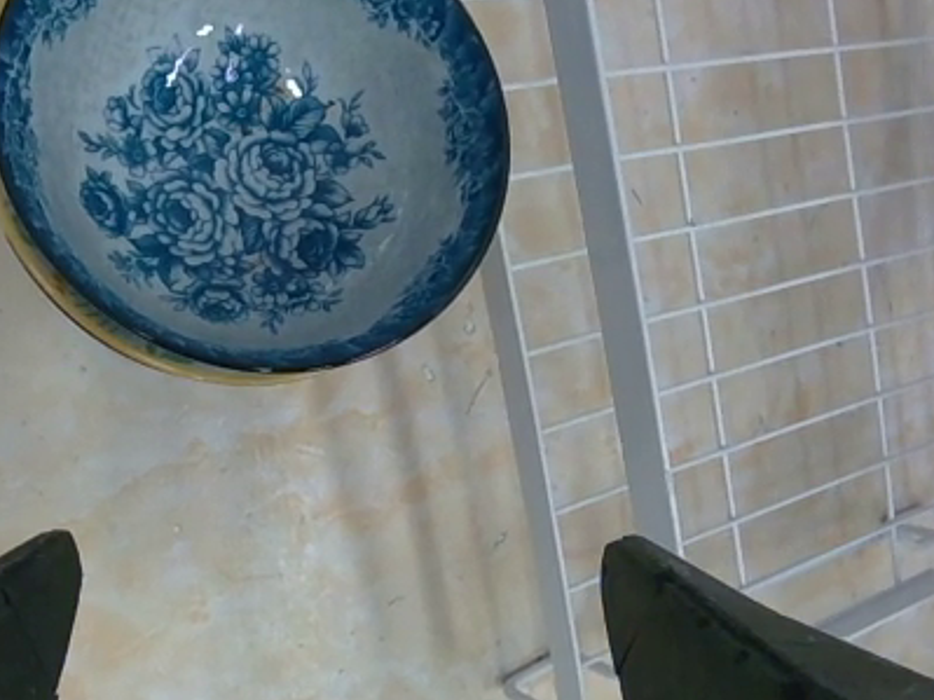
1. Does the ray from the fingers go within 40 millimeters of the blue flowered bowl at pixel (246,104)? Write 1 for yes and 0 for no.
1
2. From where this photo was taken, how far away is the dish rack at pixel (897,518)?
The depth is 433 millimeters.
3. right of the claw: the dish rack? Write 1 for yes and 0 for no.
1
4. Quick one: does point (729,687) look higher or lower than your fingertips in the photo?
Point (729,687) is lower in the photo.
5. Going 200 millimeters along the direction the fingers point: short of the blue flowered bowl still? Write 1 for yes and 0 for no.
0
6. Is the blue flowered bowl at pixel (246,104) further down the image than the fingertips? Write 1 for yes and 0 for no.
0.
